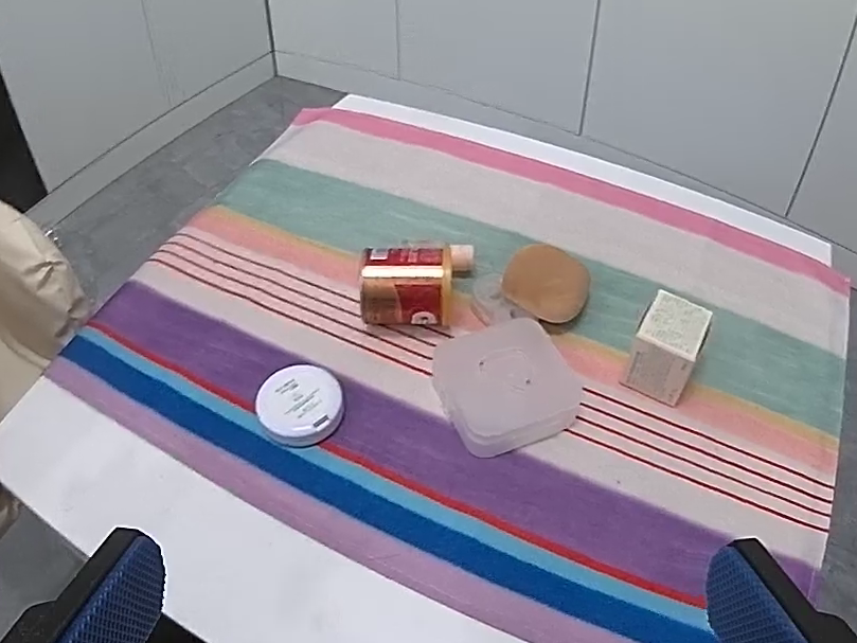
Hit the box seen at (672, 331) from its left side, as seen in the image: would it move toward the picture's middle?
[1] yes [2] no
=> [2]
Which should you avoid if you want the larger object, the striped cloth seen at (577, 541) or the translucent plastic container seen at (507, 388)?
[1] the striped cloth [2] the translucent plastic container
=> [2]
Should a rope on the striped cloth seen at (577, 541) be pulled leftwards to centre it in the frame?
[1] yes [2] no
=> [1]
For the sentence 'the striped cloth seen at (577, 541) is ___ than the translucent plastic container seen at (507, 388)', which word would give a correct statement, bigger or smaller?
[1] bigger [2] smaller
=> [1]
